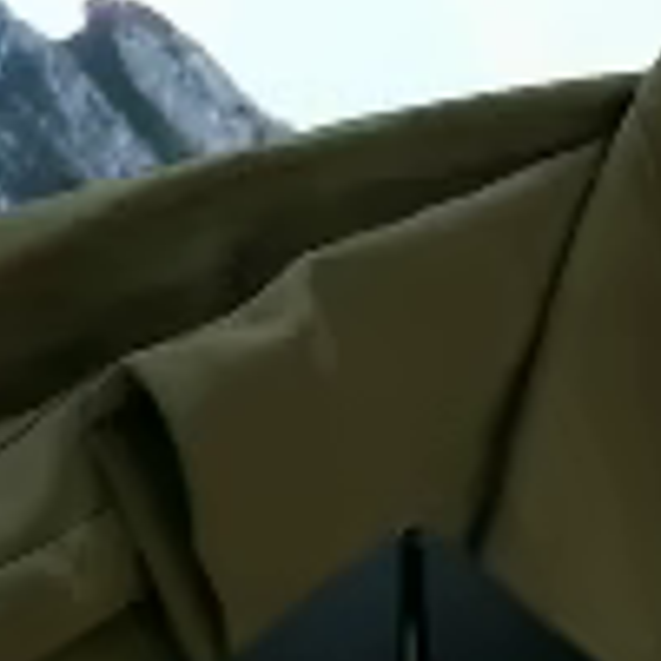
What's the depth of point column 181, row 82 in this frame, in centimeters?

Somewhere near 45.5 centimeters.

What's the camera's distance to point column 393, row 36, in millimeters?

Estimated at 498 millimeters.

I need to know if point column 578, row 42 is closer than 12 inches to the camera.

No.

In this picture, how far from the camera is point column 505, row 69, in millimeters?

I'd estimate 520 millimeters.

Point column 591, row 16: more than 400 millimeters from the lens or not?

Yes.

